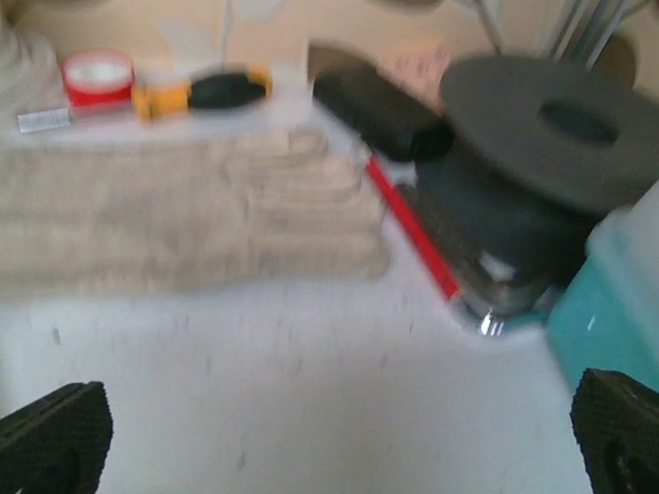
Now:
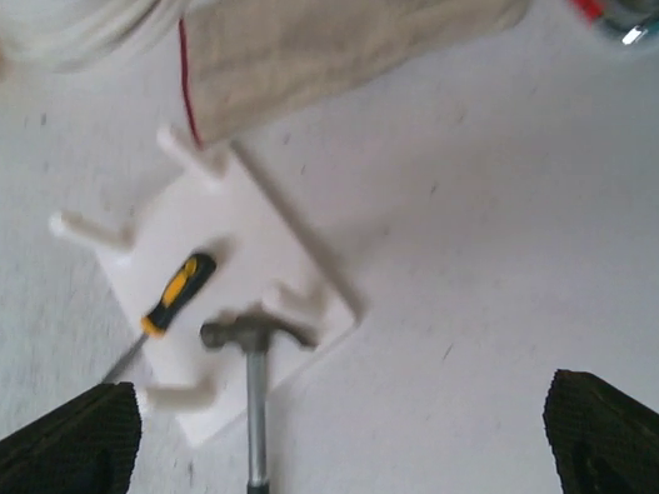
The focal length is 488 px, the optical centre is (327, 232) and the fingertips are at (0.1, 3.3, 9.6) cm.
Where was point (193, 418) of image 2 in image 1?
out of view
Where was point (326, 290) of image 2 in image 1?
out of view
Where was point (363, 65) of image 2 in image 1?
[194, 271]
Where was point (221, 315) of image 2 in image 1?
out of view
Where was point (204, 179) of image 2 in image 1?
out of view
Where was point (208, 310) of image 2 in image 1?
out of view
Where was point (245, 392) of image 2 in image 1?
out of view
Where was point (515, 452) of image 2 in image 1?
out of view
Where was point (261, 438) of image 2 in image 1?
out of view
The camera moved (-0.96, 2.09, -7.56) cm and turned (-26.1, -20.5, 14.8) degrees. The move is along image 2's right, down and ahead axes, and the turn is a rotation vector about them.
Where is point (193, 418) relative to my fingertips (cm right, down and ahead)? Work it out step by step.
Match in image 1: out of view, so can't triangulate
Depth by eye ≈ 27.9 cm
Right of the camera ≈ -7.8 cm
Down from the camera ≈ 10.7 cm
Offset = (right, down, depth) − fingertips = (-7.8, 10.7, 27.9) − (0.1, 3.3, 9.6) = (-7.9, 7.4, 18.3) cm
Between the fingers? no
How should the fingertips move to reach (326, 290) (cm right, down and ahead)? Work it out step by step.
Match in image 1: out of view, so can't triangulate
Depth by eye ≈ 28.6 cm
Right of the camera = (x − centre x) × depth / focal length = (326 − 327) × 28.6 / 488 = -0.1 cm
Down from the camera = (y − centre y) × depth / focal length = (290 − 232) × 28.6 / 488 = 3.4 cm
Offset = (right, down, depth) − fingertips = (-0.1, 3.4, 28.6) − (0.1, 3.3, 9.6) = (-0.2, 0.1, 19.0) cm
Between the fingers? no
